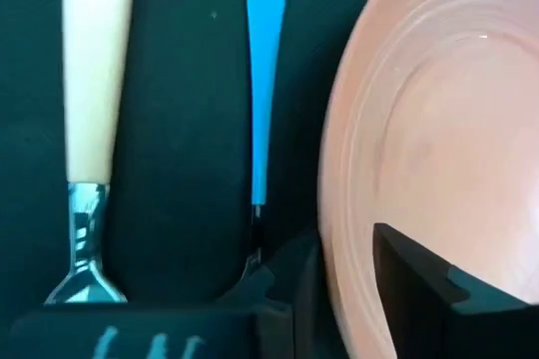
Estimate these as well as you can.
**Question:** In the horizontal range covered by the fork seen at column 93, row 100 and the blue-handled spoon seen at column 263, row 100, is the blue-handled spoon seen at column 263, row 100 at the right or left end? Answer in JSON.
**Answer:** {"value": "right"}

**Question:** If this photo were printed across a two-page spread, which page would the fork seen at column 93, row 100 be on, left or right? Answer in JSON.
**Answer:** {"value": "left"}

